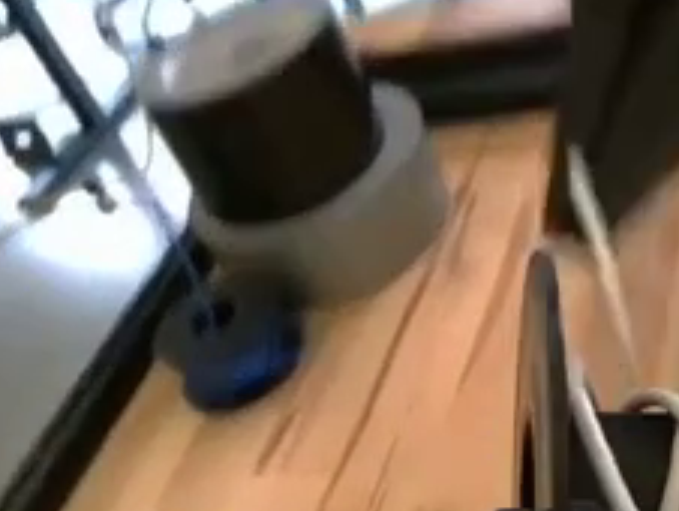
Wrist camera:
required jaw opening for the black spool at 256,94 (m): 0.095
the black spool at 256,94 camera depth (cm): 43.9
